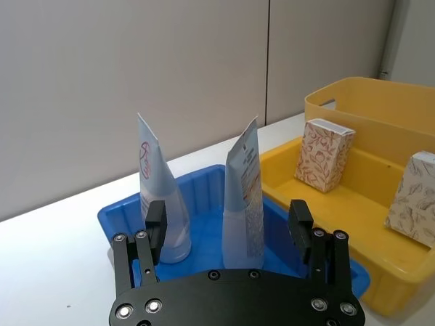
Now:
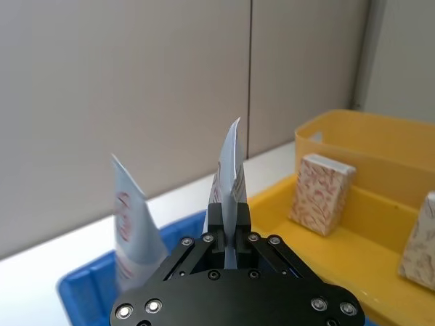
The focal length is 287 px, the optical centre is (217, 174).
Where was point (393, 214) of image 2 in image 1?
[387, 173]
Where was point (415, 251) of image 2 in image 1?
[399, 204]
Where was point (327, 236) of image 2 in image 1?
[327, 192]
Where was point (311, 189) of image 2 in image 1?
[313, 149]
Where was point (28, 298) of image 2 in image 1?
[76, 228]
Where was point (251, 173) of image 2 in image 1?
[267, 138]
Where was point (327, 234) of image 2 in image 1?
[327, 191]
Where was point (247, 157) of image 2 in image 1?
[265, 124]
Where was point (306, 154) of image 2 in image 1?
[313, 118]
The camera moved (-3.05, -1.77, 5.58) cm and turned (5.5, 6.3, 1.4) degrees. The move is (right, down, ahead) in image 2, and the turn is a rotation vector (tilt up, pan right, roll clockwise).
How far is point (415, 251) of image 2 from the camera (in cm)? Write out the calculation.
In image 1: (399, 204)
Lens distortion: small
With the camera's turn undone = (399, 204) rotated by (-5.5, -6.3, -1.4) degrees = (360, 226)
Disparity in x = 360 - 415 = -55 px
Pixels from centre = 360 - 217 = 143 px
Depth = (focal length × move right - pixels from centre × move ahead) / disparity = (287 × (-3.05) - 143 × 5.58) / (-55) = (-875.35 - 797.94) / (-55) = -1673.29 / (-55) = 30.4 cm
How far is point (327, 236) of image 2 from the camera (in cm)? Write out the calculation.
In image 1: (327, 192)
Lens distortion: small
With the camera's turn undone = (327, 192) rotated by (-5.5, -6.3, -1.4) degrees = (294, 217)
Disparity in x = 294 - 327 = -33 px
Pixels from centre = 294 - 217 = 77 px
Depth = (focal length × move right - pixels from centre × move ahead) / disparity = (287 × (-3.05) - 77 × 5.58) / (-33) = (-875.35 - 429.66) / (-33) = -1305.01 / (-33) = 39.5 cm
